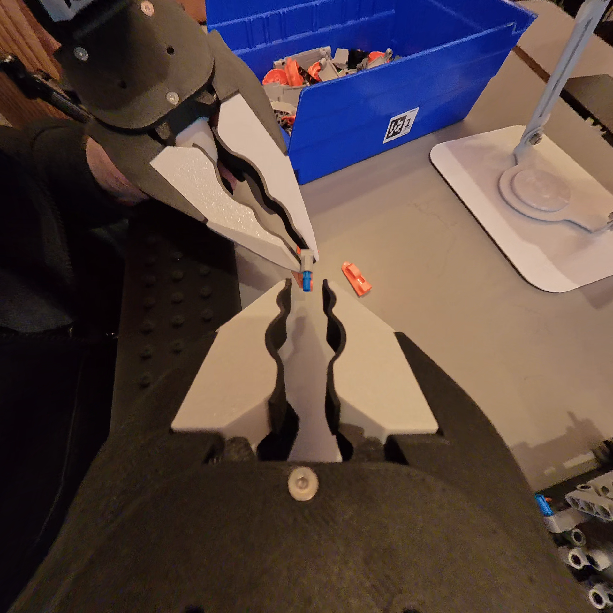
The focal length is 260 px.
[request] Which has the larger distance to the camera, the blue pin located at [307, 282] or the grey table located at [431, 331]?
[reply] The grey table
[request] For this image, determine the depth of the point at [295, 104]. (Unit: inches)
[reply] 13.2 in
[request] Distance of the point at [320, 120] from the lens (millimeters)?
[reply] 237 mm
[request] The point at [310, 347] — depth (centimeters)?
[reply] 22.4 cm
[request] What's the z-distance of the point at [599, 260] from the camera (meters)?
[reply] 0.260 m
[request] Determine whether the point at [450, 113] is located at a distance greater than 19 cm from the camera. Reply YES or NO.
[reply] YES
